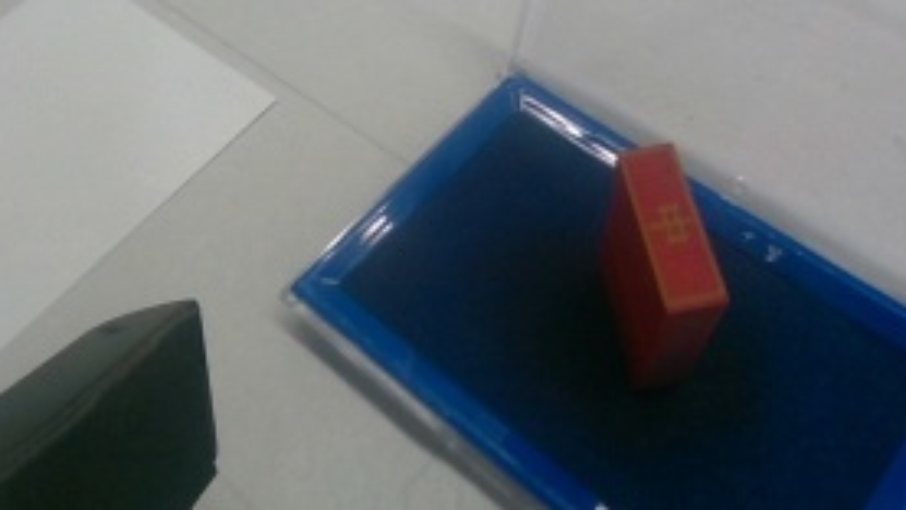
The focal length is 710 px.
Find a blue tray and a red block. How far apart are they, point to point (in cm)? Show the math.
Blue tray: at (734, 485), depth: about 14.1 cm
Red block: at (662, 279), depth: about 11.5 cm
Gap across the image: about 4.6 cm
Depth gap = 14.1 - 11.5 = 2.6 cm
Straight-line distance = sqrt(gap across the image^2 + depth gap^2) = sqrt(4.6^2 + 2.6^2) = 5.3 cm
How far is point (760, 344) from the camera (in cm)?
15.3
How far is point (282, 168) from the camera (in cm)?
20.2
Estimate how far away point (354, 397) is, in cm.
17.0
